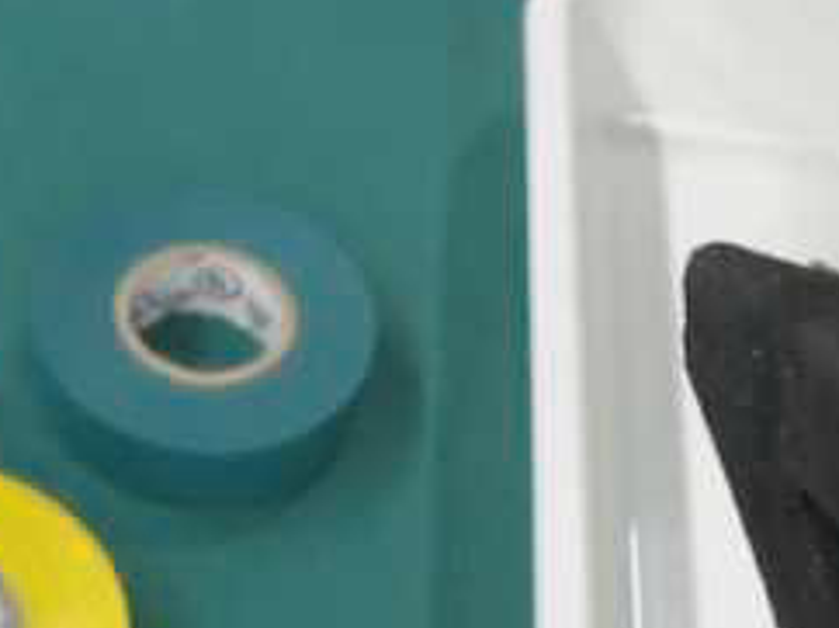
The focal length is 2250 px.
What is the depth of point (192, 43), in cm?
53.0
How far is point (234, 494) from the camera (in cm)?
44.0
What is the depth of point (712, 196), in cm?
52.3
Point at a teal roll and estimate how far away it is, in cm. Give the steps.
Location: (202, 324)
Edge pixels: (36, 348), (372, 348)
Size in pixels = 372 - 36 = 336 px
Physical size ≈ 6.7 cm
Depth = focal length · physical size / size in pixels = 2250 · 6.7 / 336 = 44.9 cm
